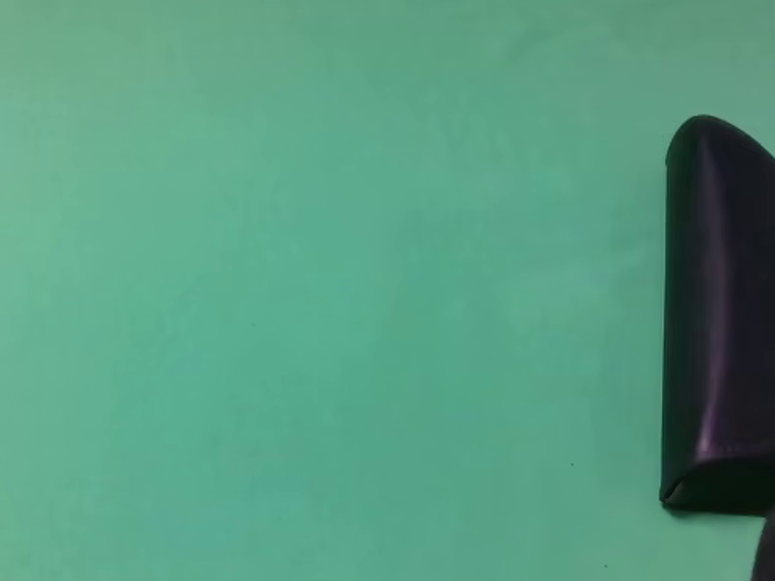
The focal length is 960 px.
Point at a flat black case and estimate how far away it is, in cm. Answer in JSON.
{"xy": [734, 334], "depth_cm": 34.9}
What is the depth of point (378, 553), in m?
0.347
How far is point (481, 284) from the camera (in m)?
0.411
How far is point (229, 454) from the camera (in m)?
0.370
